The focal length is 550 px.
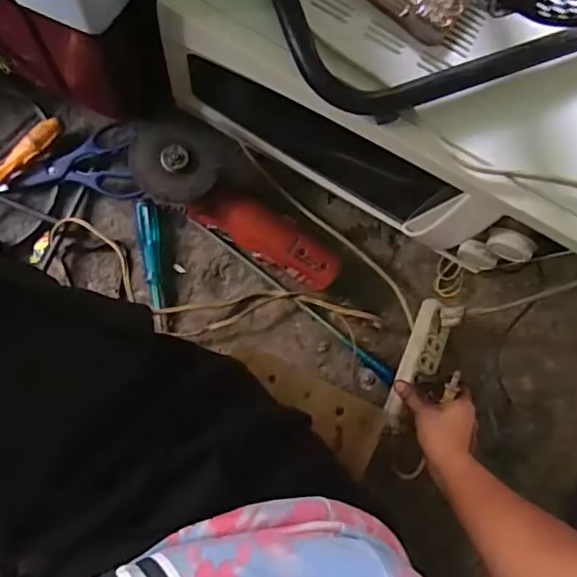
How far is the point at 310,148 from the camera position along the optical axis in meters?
0.765

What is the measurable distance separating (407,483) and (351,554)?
1.297ft

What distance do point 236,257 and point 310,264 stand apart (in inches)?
4.24

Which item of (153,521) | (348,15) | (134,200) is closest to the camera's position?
(153,521)

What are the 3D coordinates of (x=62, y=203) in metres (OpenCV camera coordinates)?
(-0.284, -0.107, 0.697)

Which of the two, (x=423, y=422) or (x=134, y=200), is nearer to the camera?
(x=423, y=422)

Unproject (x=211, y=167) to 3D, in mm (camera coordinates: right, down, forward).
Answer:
(-89, -141, 646)

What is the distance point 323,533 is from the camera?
13.77 inches

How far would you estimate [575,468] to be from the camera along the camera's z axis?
0.768 m

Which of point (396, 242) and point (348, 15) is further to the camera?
point (396, 242)

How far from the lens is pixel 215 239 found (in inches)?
28.26

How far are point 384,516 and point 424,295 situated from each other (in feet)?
0.934

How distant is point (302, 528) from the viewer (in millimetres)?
349

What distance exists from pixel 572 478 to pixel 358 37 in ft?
2.128

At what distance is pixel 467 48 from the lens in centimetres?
50.6

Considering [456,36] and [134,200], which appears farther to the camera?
[134,200]

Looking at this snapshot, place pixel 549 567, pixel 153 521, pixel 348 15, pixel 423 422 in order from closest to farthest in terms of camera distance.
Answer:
pixel 153 521 → pixel 549 567 → pixel 348 15 → pixel 423 422

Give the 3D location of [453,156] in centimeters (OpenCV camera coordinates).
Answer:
(14.8, -11.8, 49.5)

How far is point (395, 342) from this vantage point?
74.2cm

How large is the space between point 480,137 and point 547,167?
0.069 metres

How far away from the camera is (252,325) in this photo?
72.2 cm

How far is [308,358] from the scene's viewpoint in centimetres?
73.0

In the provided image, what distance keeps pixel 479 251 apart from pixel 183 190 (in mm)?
346
